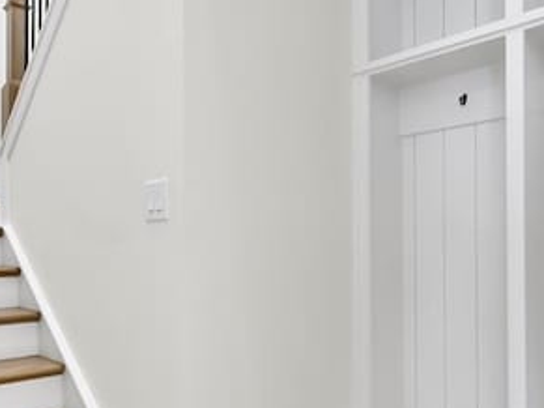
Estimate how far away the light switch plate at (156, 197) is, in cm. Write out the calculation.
Opposite edges: (156, 178), (155, 222)
Actual span ≈ 12.4 cm
Span in the image = √((156 − 155)² + (222 − 178)²) = 44 px
Focal length ≈ 570 px
Distance = focal length × actual span / span in the image = 570 × 12.4 / 44 = 160.6 cm
